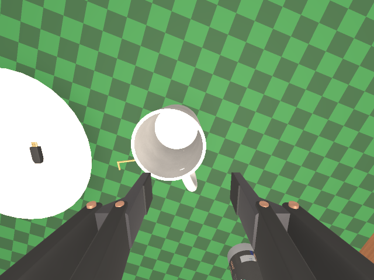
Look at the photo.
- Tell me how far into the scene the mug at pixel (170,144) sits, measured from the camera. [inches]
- 10.1 in.
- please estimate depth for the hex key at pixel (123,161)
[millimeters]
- 265 mm.
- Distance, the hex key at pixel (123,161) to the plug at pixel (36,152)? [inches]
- 5.1 in.
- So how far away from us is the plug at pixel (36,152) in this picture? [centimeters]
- 25.3 cm.
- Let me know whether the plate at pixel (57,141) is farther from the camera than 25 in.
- No.
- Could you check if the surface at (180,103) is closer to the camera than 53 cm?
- Yes.
